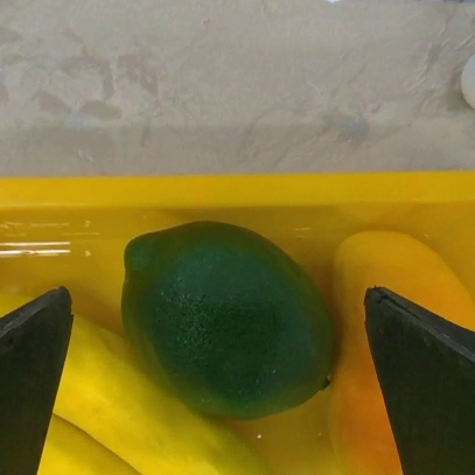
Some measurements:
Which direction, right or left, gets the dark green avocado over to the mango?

right

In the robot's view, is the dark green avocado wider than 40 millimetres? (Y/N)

Y

